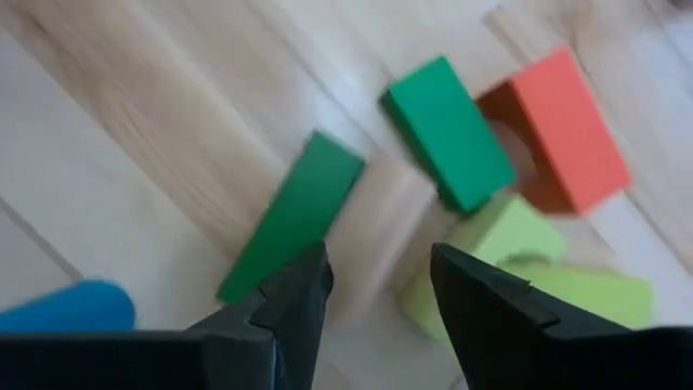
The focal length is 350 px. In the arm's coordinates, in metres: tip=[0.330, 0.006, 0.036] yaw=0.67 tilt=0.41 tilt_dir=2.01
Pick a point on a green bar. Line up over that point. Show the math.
Green bar: at (293, 218)
Where the gripper would land: (378, 249)
Gap right in the image ~ -0.032 m
Gap up in the image ~ 0.011 m
Image right, in the arm's axes = (cos(yaw), sin(yaw)) = (cos(0.67), sin(0.67)) = (0.784, 0.621)
Image up, in the arm's axes = (-sin(yaw), cos(yaw)) = (-0.621, 0.784)
Move = gap right * image right + gap up * image up = -0.032 * (0.784, 0.621) + 0.011 * (-0.621, 0.784) = (-0.032, -0.011) m
Target = tip + move = (0.330, 0.006) + (-0.032, -0.011) = (0.298, -0.005) m
Length of the move = sqrt((-0.032)**2 + (-0.011)**2) = 0.034 m
Already lined up (within 0.02 m)? 0.034 >= 0.02, so no
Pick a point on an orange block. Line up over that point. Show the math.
Orange block: at (563, 125)
Where the gripper would land: (378, 249)
Gap right in the image ~ 0.070 m
Gap up in the image ~ 0.047 m
Image right, in the arm's axes = (cos(yaw), sin(yaw)) = (cos(0.67), sin(0.67)) = (0.784, 0.621)
Image up, in the arm's axes = (-sin(yaw), cos(yaw)) = (-0.621, 0.784)
Move = gap right * image right + gap up * image up = 0.070 * (0.784, 0.621) + 0.047 * (-0.621, 0.784) = (0.026, 0.080) m
Target = tip + move = (0.330, 0.006) + (0.026, 0.080) = (0.356, 0.086) m
Length of the move = sqrt(0.026**2 + 0.080**2) = 0.084 m
Already lined up (within 0.02 m)? 0.084 >= 0.02, so no
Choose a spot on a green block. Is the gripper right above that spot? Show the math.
Green block: at (449, 130)
Where the gripper would land: (378, 249)
Gap right in the image ~ 0.030 m
Gap up in the image ~ 0.046 m
Image right, in the arm's axes = (cos(yaw), sin(yaw)) = (cos(0.67), sin(0.67)) = (0.784, 0.621)
Image up, in the arm's axes = (-sin(yaw), cos(yaw)) = (-0.621, 0.784)
Move = gap right * image right + gap up * image up = 0.030 * (0.784, 0.621) + 0.046 * (-0.621, 0.784) = (-0.005, 0.055) m
Target = tip + move = (0.330, 0.006) + (-0.005, 0.055) = (0.325, 0.061) m
Length of the move = sqrt((-0.005)**2 + 0.055**2) = 0.055 m
Lined up (within 0.02 m)? 0.055 >= 0.02, so no
